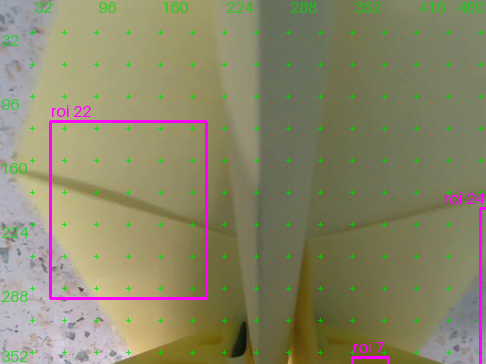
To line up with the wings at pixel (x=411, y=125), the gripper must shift right.
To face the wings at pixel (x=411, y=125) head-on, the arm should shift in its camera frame up.
